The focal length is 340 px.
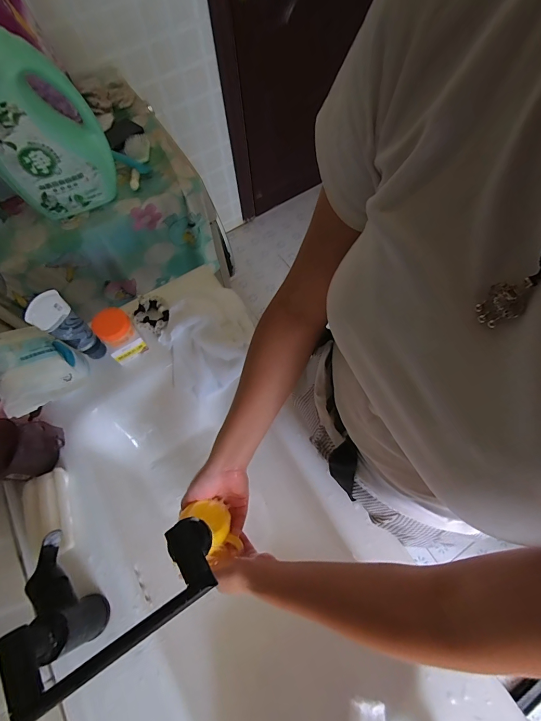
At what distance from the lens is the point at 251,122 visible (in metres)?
1.411

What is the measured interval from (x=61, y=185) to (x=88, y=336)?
0.406 m

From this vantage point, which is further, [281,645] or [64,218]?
[64,218]

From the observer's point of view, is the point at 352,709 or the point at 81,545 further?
the point at 81,545

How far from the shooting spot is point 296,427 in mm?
554

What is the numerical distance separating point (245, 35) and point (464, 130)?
54.96 inches

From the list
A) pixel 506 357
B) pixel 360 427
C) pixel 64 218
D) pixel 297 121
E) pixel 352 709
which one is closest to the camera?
pixel 506 357

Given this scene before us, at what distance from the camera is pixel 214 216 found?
0.949 m

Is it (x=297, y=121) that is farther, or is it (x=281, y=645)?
(x=297, y=121)

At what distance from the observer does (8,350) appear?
0.497 m

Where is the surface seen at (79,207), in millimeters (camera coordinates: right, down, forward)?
(-448, -359, 793)

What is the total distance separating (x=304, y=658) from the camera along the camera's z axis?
497 millimetres

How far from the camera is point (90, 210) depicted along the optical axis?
805mm

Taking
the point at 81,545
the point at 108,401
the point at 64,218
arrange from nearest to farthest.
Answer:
the point at 81,545 < the point at 108,401 < the point at 64,218

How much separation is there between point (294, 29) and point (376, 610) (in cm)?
171.6

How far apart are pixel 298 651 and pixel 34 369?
579mm

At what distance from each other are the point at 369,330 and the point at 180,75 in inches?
54.28

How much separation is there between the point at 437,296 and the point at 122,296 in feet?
3.152

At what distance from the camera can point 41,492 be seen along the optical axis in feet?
1.698

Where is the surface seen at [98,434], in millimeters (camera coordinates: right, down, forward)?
(-305, 131, 599)

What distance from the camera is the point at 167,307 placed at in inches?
25.43

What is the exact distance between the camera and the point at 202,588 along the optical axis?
1.083 ft

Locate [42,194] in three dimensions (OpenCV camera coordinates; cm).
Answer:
(-49.8, -36.3, 73.9)
